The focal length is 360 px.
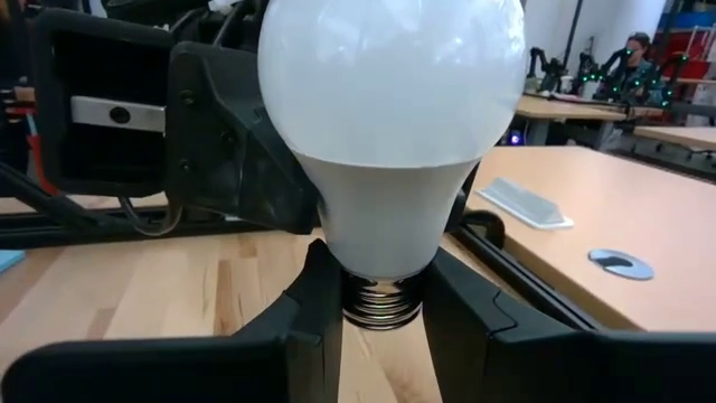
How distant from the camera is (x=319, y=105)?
0.066 m

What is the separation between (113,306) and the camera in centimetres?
35.6

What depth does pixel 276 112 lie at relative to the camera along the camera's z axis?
0.073 meters

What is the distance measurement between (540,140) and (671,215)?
6.576 feet

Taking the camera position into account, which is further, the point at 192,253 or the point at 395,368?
the point at 192,253

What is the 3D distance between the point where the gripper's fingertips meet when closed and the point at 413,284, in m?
0.015

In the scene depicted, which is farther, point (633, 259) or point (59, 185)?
point (633, 259)

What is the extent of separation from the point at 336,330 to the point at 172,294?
36.2 centimetres

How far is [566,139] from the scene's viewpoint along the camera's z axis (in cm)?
267.1

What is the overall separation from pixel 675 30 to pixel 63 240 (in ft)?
14.749

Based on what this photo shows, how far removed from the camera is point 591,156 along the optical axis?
109.1cm

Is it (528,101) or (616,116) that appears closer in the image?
(616,116)

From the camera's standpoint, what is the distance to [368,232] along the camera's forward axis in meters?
0.081

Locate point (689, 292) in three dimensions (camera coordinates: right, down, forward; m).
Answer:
(0.401, 0.112, 0.434)

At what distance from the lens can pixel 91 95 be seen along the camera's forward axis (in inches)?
4.89

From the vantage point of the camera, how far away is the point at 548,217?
0.590m

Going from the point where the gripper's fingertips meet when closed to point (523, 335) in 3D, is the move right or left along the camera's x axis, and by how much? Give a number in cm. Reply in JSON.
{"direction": "right", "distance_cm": 1.7}

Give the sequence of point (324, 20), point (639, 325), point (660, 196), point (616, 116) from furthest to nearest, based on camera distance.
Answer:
point (616, 116)
point (660, 196)
point (639, 325)
point (324, 20)

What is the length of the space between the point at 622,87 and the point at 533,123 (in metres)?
1.013

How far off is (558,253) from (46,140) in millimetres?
553

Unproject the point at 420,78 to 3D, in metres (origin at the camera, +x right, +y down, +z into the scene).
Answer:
(0.011, -0.021, 0.062)

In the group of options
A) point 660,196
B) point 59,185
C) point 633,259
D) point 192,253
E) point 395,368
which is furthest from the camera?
point 660,196

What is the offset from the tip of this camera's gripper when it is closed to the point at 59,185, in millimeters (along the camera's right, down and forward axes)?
(-112, -23, 14)

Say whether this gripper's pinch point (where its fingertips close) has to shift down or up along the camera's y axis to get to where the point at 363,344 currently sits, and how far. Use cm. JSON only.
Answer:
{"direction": "down", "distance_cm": 11.3}

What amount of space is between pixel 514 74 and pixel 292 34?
42mm

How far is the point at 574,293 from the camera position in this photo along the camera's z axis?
435 mm

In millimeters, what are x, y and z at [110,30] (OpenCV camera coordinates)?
(-81, -56, 119)
